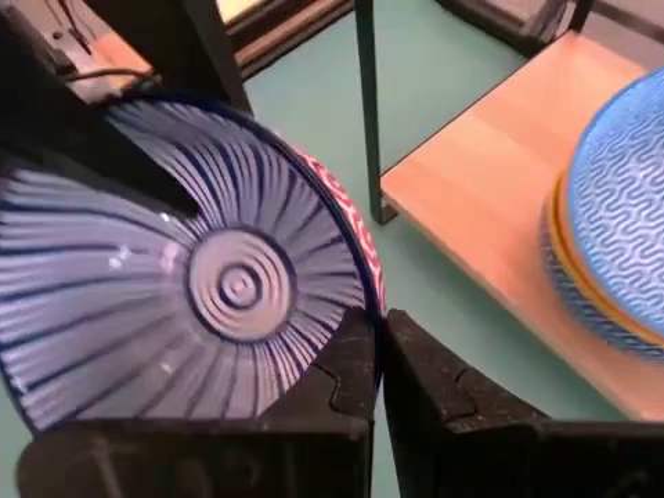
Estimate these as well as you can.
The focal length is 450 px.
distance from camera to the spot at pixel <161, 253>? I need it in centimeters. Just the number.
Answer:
14.7
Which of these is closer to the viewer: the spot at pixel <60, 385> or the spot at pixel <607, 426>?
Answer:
spot at pixel <607, 426>
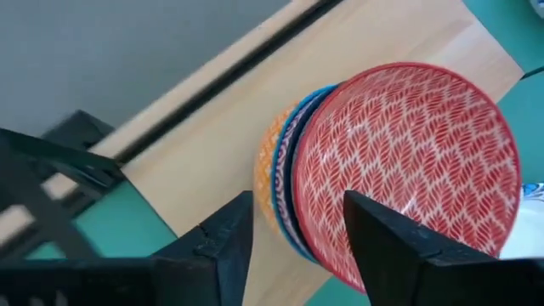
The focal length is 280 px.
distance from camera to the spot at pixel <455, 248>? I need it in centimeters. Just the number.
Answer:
6.2
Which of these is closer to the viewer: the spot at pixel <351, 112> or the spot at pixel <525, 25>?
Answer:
spot at pixel <351, 112>
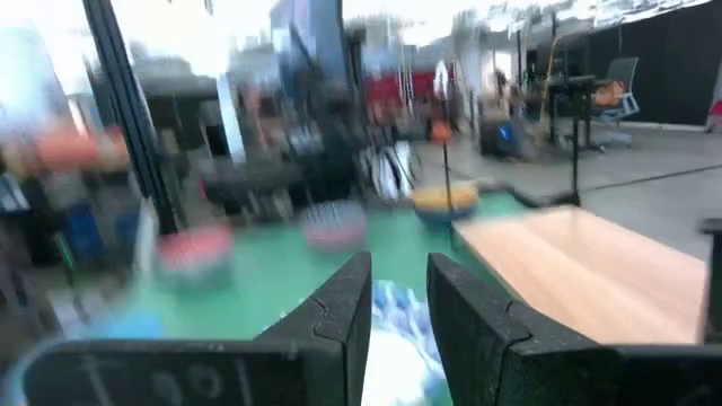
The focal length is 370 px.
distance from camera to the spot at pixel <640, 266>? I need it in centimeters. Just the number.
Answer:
38.4
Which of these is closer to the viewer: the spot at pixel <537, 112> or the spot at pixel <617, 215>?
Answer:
spot at pixel <617, 215>
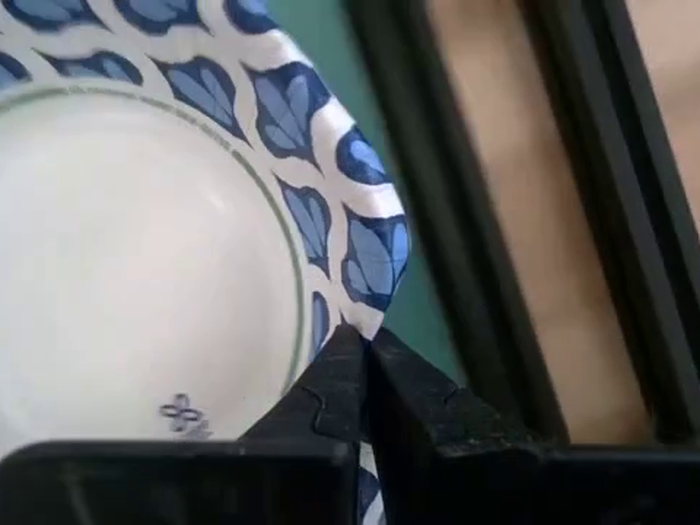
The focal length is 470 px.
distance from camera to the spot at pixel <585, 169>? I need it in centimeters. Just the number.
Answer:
13.5
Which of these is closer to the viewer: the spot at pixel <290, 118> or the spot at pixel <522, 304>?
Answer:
spot at pixel <290, 118>
